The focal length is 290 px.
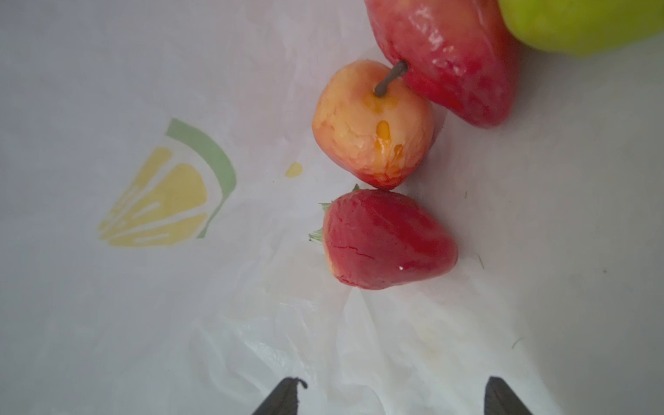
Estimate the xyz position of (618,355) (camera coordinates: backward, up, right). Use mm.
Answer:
(-73, -41, 85)

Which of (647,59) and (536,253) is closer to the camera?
(647,59)

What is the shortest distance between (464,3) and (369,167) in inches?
2.30

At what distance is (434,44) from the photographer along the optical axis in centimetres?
7.9

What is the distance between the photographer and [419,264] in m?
0.108

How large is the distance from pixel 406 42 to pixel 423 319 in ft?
0.397

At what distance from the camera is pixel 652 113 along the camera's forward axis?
6.3cm

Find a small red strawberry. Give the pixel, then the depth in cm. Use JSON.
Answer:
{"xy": [385, 240], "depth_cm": 11.1}

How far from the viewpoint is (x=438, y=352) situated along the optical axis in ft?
0.455

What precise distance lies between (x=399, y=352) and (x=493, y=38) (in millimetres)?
146

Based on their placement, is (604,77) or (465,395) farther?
(465,395)

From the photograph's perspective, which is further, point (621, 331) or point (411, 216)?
point (411, 216)

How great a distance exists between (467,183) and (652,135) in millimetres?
62

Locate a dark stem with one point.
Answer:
(390, 79)

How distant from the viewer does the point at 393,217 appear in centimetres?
11.3

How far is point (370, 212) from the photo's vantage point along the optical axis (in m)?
0.116

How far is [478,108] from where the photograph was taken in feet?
0.286

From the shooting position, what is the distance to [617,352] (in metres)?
0.073

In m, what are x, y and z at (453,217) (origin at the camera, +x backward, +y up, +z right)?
(-0.128, -0.004, 0.057)

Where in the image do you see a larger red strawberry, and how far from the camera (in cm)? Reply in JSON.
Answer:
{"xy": [440, 36], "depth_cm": 7.6}
